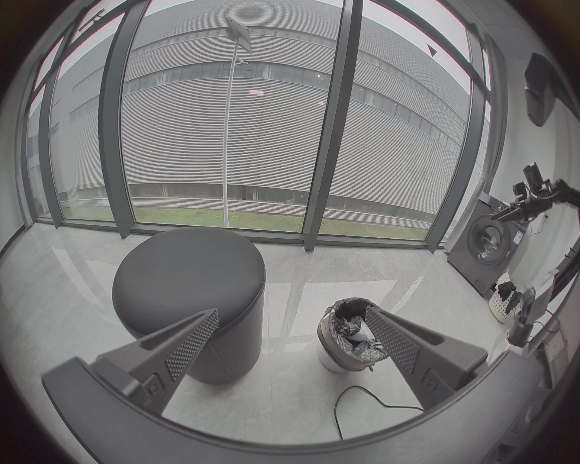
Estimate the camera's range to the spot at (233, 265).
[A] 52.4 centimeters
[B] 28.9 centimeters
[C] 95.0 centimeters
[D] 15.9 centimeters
B
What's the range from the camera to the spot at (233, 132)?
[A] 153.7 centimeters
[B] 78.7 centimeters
B
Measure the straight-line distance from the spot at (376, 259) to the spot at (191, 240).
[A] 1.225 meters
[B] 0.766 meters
A
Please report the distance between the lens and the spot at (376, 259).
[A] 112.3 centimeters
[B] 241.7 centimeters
A
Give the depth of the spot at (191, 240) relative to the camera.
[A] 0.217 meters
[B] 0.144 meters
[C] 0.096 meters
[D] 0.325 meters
D
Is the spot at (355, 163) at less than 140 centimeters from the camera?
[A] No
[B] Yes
B
